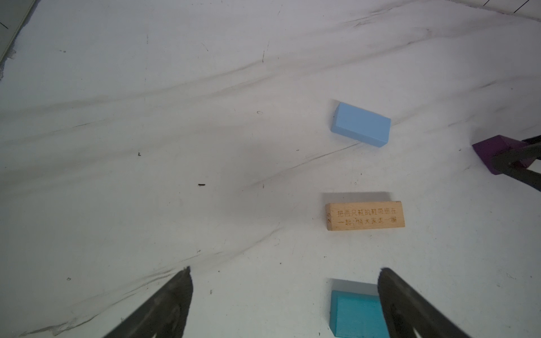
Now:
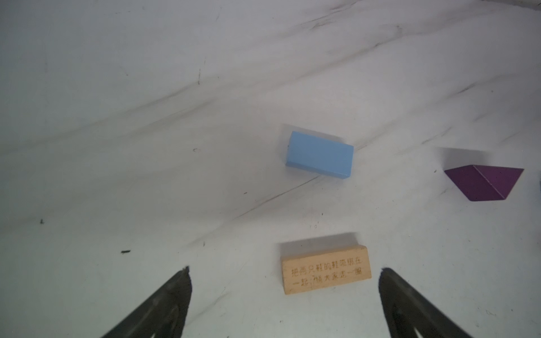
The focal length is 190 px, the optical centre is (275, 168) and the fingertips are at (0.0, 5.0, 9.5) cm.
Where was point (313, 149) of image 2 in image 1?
[357, 118]
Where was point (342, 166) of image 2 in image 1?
[381, 134]
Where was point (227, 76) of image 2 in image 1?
[285, 58]
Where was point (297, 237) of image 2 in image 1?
[340, 190]
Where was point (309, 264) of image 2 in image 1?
[352, 208]
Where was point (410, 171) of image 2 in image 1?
[438, 147]
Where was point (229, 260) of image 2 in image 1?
[283, 201]
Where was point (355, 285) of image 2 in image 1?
[389, 233]
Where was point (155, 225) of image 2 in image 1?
[224, 167]
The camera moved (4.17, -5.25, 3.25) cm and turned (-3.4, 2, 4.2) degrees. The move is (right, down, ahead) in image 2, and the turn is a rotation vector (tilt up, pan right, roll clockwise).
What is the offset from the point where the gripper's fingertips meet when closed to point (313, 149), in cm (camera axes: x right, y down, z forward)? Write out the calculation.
Same point in image 1: (357, 118)
Lens distortion: small
Without the rotation = (357, 118) rotated by (3.4, -2, -4.2) degrees = (346, 101)
Shift in y = 101 - 149 = -48 px
Pixels from centre = 101 - 168 = -67 px
Depth = (focal length · move down - pixels from centre · move ahead) / shift = (190 · (-5.25) - (-67) · 3.25) / (-48) = (-997.5 - (-217.75)) / (-48) = -779.75 / (-48) = 16.2 cm
Right of the camera = (x - centre x) · depth / focal length = (313 - 275) · 16.2 / 190 = 3.2 cm
Down from the camera = (y - centre y) · depth / focal length = (149 - 168) · 16.2 / 190 = -1.6 cm
From the fingertips = (right, down, depth) - fingertips = (3.2, -1.6, 16.2) - (0.0, 5.0, 9.5) = (3.2, -6.6, 6.7) cm
Is that point where the fingertips would close? no
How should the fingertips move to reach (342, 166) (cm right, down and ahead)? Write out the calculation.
Same point in image 1: (381, 134)
Lens distortion: small
Without the rotation = (381, 134) rotated by (3.4, -2, -4.2) degrees = (371, 116)
Shift in y = 116 - 166 = -50 px
Pixels from centre = 116 - 168 = -52 px
Depth = (focal length · move down - pixels from centre · move ahead) / shift = (190 · (-5.25) - (-52) · 3.25) / (-50) = (-997.5 - (-169)) / (-50) = -828.5 / (-50) = 16.6 cm
Right of the camera = (x - centre x) · depth / focal length = (342 - 275) · 16.6 / 190 = 5.9 cm
Down from the camera = (y - centre y) · depth / focal length = (166 - 168) · 16.6 / 190 = -0.2 cm
From the fingertips = (right, down, depth) - fingertips = (5.9, -0.2, 16.6) - (0.0, 5.0, 9.5) = (5.9, -5.2, 7.1) cm
Is that point where the fingertips would close? no
